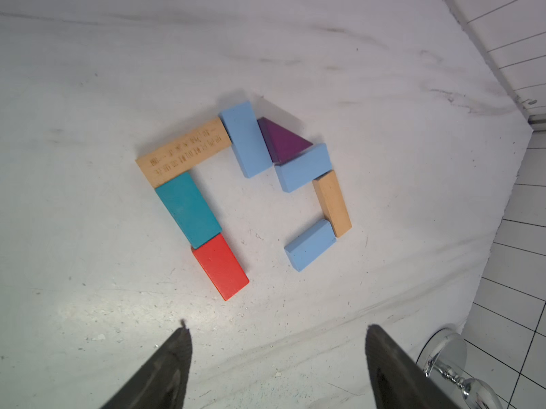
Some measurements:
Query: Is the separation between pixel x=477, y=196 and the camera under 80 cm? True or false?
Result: true
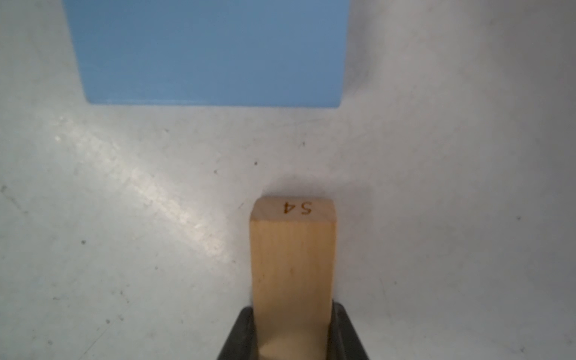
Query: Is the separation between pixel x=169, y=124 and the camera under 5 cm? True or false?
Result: false
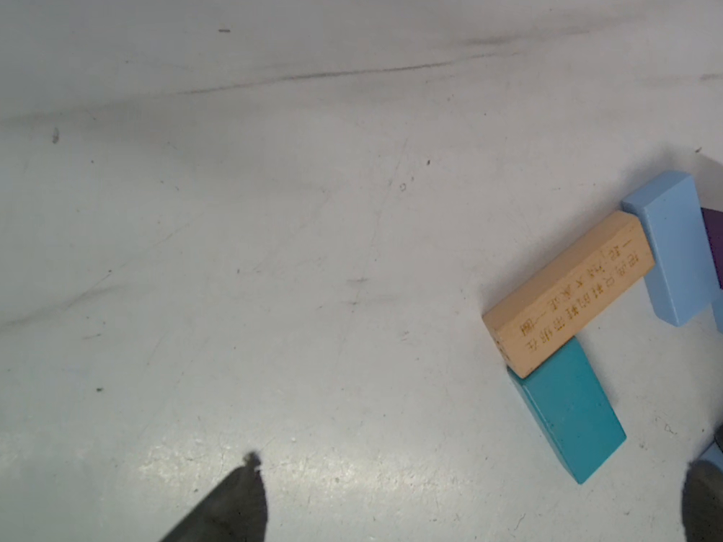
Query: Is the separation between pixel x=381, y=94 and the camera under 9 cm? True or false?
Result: false
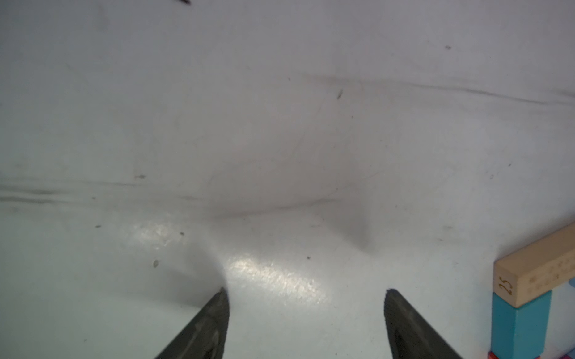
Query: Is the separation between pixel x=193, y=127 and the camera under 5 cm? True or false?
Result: false
